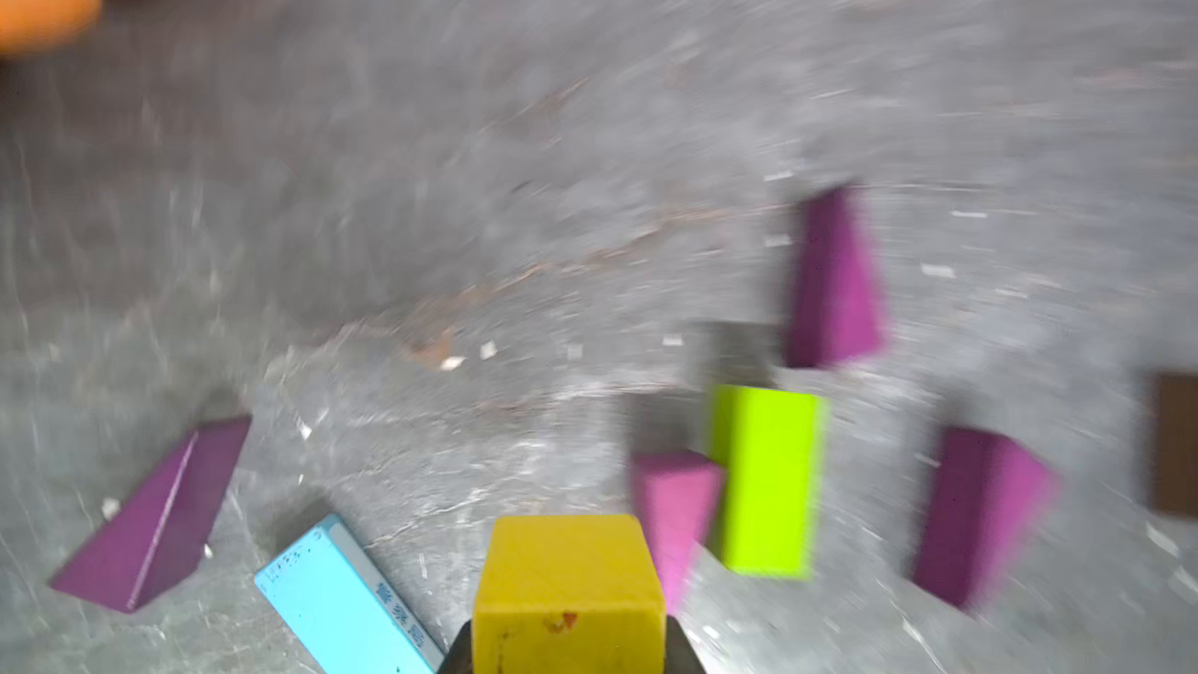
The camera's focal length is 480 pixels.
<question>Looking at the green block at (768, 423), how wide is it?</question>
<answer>approximately 3.3 cm</answer>
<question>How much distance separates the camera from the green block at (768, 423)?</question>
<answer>approximately 16.3 cm</answer>
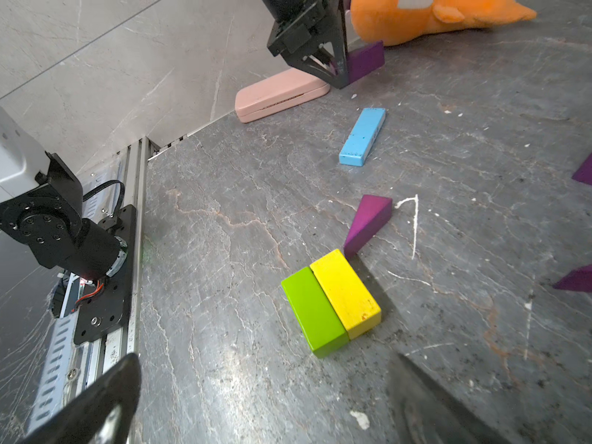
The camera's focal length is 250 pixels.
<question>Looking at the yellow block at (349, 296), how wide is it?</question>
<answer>approximately 2.9 cm</answer>
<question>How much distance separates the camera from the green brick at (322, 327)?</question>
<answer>approximately 18.9 cm</answer>
